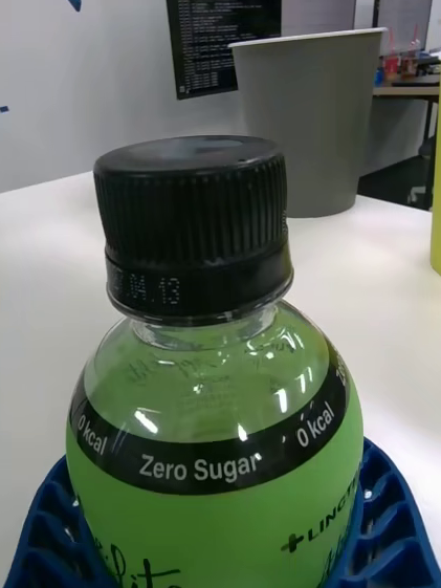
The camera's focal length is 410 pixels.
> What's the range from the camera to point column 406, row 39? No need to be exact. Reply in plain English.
Maybe 2435 millimeters.
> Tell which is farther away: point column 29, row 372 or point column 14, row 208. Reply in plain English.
Point column 14, row 208 is the farther one.
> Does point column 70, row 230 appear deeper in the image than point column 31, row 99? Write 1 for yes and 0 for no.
0
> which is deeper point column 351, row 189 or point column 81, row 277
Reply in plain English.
Looks like point column 351, row 189.
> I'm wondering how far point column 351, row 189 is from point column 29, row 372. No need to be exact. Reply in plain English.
approx 482 millimeters
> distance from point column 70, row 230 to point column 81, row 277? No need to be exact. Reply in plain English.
That's roughly 186 millimeters.
